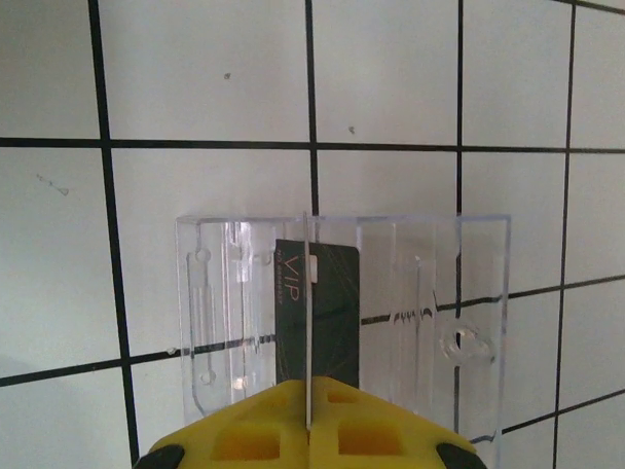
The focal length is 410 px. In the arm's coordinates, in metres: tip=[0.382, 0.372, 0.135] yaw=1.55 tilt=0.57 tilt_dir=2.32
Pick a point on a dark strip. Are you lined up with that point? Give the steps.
Dark strip: at (95, 17)
Spot straight below the gripper: (203, 307)
Gap right in the picture: about -0.042 m
Gap up in the picture: about 0.129 m
Picture right, in the arm's axes = (cos(yaw), sin(yaw)) = (cos(1.55), sin(1.55)) = (0.021, 1.000)
Picture up, in the arm's axes = (-sin(yaw), cos(yaw)) = (-1.000, 0.021)
Move = gap right * picture right + gap up * picture up = -0.042 * (0.021, 1.000) + 0.129 * (-1.000, 0.021) = (-0.130, -0.039) m
Target = tip + move = (0.382, 0.372) + (-0.130, -0.039) = (0.252, 0.333) m
Distance to move = sqrt((-0.130)^2 + (-0.039)^2) = 0.136 m
Lined up (within 0.02 m)? 0.136 >= 0.02, so no
